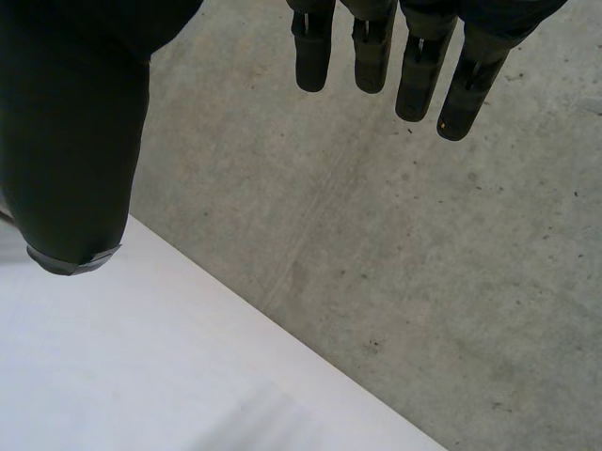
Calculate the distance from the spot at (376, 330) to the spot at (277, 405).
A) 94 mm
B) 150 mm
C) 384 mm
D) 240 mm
D
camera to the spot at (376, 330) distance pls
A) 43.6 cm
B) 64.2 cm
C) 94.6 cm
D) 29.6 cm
B
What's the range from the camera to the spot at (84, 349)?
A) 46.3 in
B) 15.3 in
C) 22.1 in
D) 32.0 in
B
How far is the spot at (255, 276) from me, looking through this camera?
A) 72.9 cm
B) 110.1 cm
A
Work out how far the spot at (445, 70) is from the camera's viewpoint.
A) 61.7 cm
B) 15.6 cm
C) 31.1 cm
A
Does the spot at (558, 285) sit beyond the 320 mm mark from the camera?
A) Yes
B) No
A
